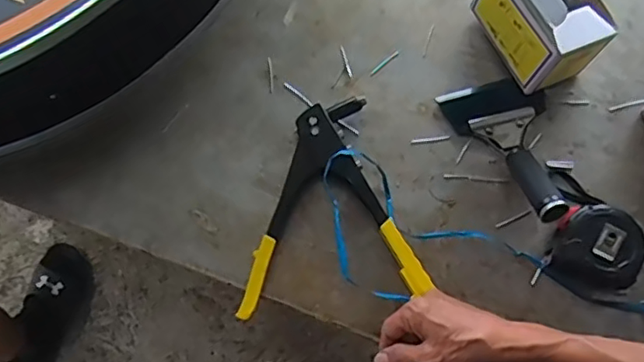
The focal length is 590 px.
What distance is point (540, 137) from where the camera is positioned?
0.649 m

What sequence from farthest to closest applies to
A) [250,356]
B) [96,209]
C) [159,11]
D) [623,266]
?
1. [250,356]
2. [159,11]
3. [96,209]
4. [623,266]

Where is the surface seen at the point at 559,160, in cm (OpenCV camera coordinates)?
(26.0, -2.3, 64.2)

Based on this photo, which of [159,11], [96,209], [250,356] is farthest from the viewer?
[250,356]

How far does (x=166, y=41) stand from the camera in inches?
28.68

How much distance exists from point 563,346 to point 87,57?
0.617m

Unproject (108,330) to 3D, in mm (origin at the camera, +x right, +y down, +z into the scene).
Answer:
(-488, 342, 1339)

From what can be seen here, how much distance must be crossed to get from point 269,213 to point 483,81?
28.8 centimetres

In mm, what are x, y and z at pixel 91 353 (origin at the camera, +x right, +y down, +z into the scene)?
(-522, 392, 1327)

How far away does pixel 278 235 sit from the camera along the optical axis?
621 mm

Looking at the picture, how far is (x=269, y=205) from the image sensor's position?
2.088 feet

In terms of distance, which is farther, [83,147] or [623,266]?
[83,147]

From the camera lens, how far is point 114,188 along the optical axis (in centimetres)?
64.3

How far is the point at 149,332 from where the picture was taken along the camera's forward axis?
1333mm

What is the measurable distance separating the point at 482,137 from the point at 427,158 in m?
0.065

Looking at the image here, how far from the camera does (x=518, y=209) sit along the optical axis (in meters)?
0.626

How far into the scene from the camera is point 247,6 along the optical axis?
70.7 cm

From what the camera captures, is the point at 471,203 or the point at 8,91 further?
the point at 8,91

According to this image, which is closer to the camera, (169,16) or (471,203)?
(471,203)

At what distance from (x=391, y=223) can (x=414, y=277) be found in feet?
0.196

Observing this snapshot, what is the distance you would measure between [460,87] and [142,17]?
38.9cm

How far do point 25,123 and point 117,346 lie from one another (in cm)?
75.4

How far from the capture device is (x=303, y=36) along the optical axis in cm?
69.2
